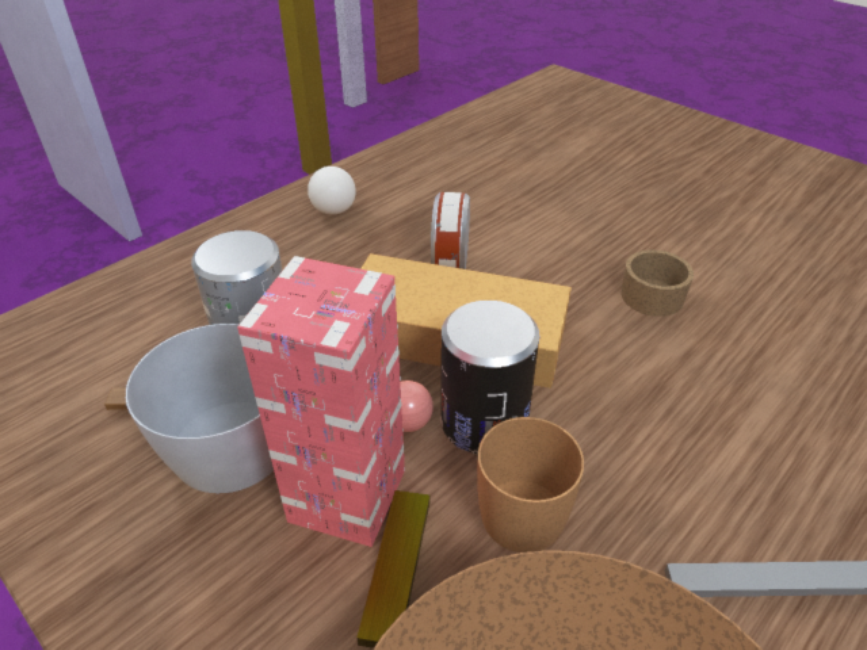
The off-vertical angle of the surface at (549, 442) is 2 degrees.
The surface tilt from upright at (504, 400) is 0 degrees.
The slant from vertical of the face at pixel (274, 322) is 90 degrees.
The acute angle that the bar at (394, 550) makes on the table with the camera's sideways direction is 80 degrees.
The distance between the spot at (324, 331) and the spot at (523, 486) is 9.3in.
